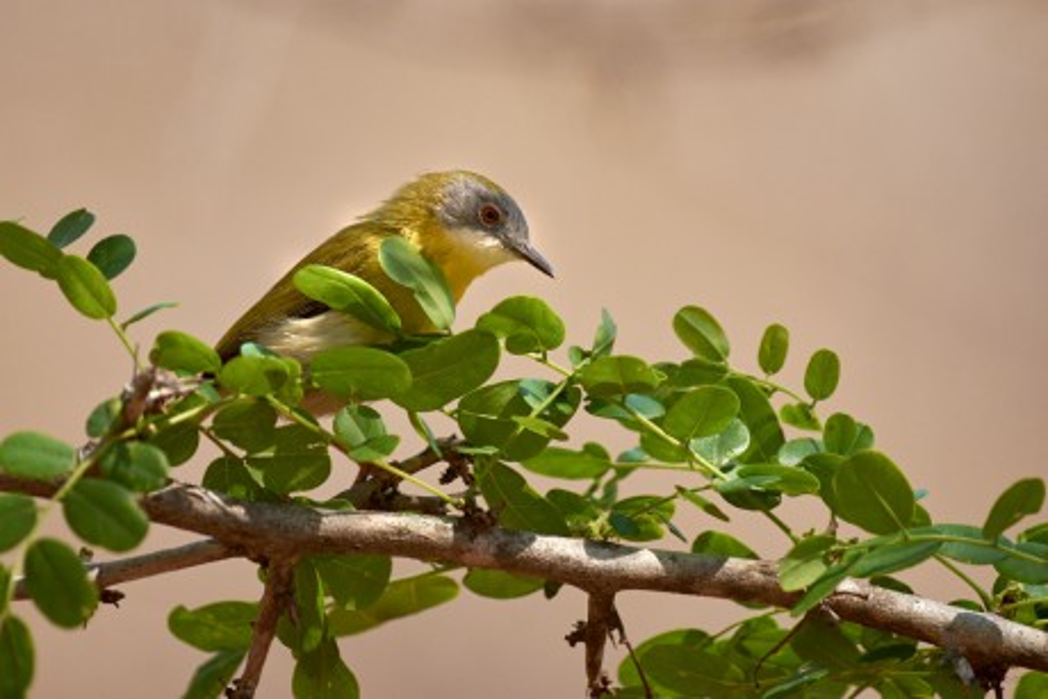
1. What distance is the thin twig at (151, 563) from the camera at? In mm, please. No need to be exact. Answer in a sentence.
The distance from the camera to the thin twig at (151, 563) is 305 mm.
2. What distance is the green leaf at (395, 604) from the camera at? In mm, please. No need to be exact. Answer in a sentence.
The distance from the camera to the green leaf at (395, 604) is 340 mm.
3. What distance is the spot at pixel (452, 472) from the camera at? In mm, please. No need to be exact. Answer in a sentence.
The distance from the camera to the spot at pixel (452, 472) is 318 mm.
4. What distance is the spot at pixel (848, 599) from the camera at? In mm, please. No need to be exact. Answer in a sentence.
The distance from the camera to the spot at pixel (848, 599) is 307 mm.
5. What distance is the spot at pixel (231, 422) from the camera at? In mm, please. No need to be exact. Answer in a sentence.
The distance from the camera to the spot at pixel (231, 422) is 297 mm.
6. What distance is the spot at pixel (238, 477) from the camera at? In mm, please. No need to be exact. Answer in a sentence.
The distance from the camera to the spot at pixel (238, 477) is 307 mm.
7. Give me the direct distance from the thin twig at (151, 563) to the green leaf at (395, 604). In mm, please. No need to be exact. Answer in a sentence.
Going straight from the thin twig at (151, 563) to the green leaf at (395, 604) covers 50 mm.
